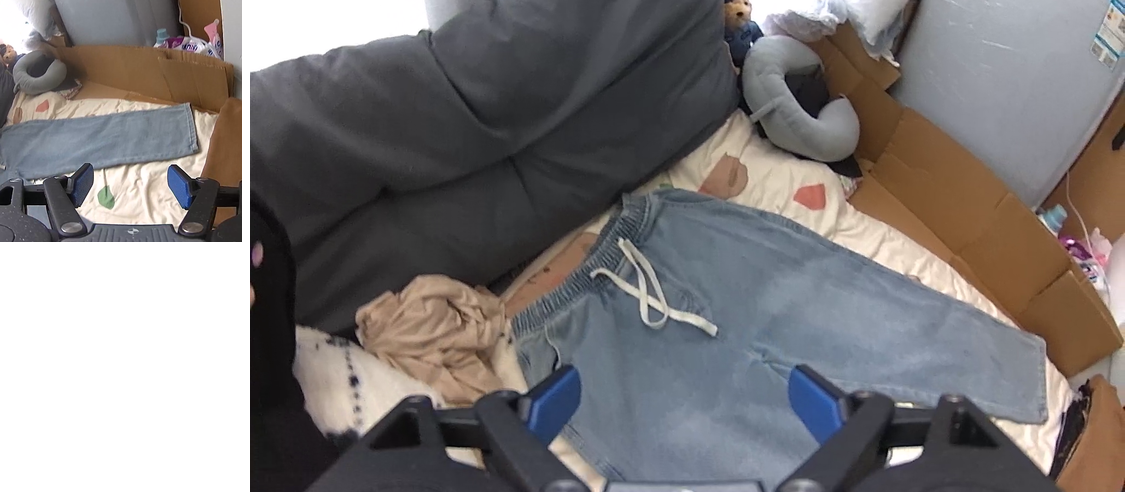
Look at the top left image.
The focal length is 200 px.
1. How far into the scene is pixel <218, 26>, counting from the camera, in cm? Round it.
I'd estimate 71 centimeters.
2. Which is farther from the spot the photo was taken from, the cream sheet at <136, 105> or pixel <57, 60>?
Pixel <57, 60> is further.
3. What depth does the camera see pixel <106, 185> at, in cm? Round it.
Depth: 62 centimeters.
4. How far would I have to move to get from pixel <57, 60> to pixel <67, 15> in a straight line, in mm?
Somewhere around 258 millimeters.
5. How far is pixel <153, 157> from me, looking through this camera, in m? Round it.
It's roughly 0.63 meters from the lens.
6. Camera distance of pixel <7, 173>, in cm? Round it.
The camera is 75 centimeters from pixel <7, 173>.
